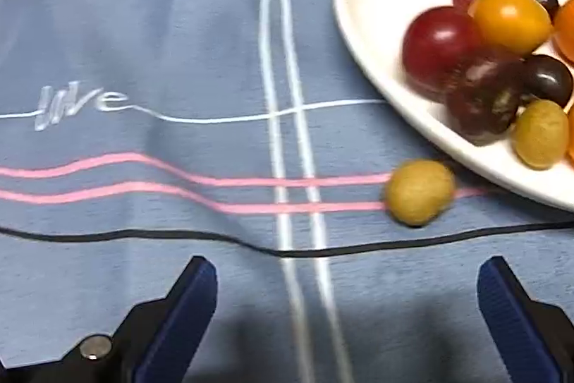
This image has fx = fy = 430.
Input: Given a maximum jaw aperture of 4.5 centimetres, is the yellow-green fruit at (422, 187) narrow enough to be grasped between the jaws?
A. No B. Yes
Output: B
Input: which way must the yellow-green fruit at (422, 187) travel sideways to end up centred in the photo?
A. right B. left
Output: B
